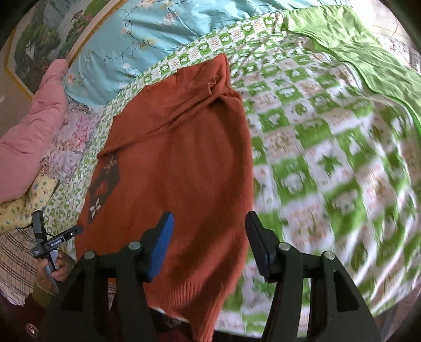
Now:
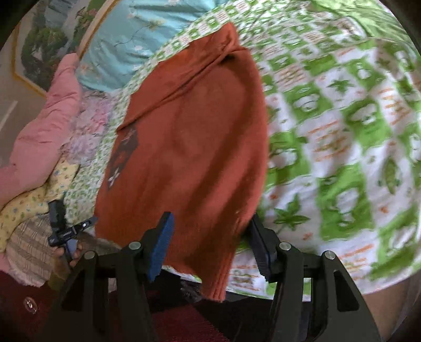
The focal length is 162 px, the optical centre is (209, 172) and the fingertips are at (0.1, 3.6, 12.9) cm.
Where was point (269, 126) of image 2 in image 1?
[255, 203]
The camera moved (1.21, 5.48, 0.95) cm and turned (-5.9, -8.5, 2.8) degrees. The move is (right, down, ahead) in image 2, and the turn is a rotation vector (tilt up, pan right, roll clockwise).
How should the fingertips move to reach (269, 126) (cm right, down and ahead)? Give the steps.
Same point in image 1: (255, 203)
Lens distortion: too large to triangulate
Estimated depth: about 13.7 cm
Right of the camera: about 5.5 cm
Down from the camera: about -4.3 cm
Offset = (right, down, depth) - fingertips = (5.5, -4.3, 13.7) - (0.1, 3.6, 12.9) = (5.4, -7.9, 0.8) cm
Between the fingers? no
